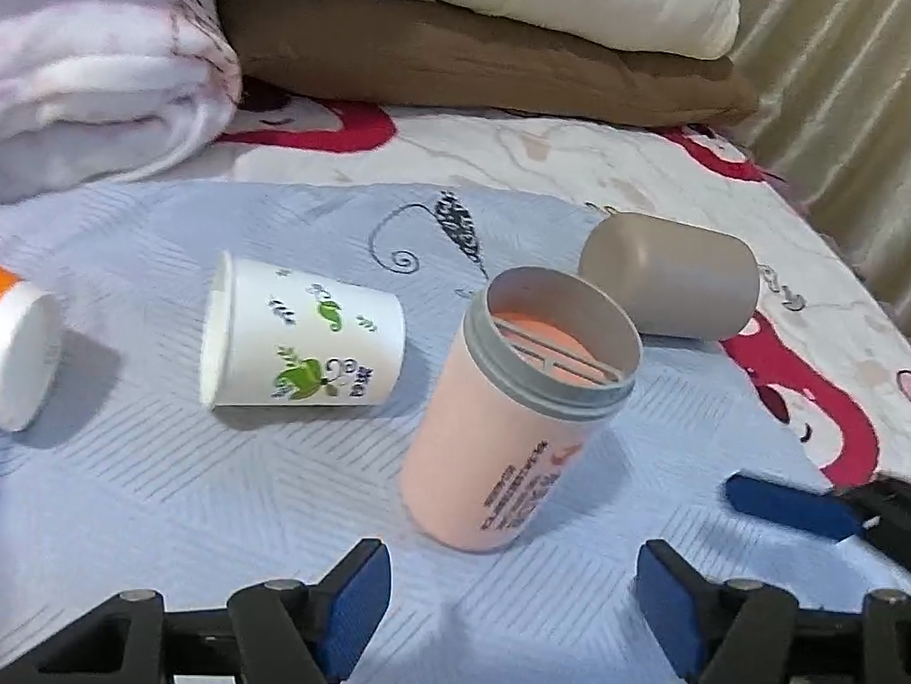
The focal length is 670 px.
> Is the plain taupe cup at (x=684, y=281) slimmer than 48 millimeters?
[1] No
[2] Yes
1
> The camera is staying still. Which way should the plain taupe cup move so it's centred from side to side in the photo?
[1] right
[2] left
2
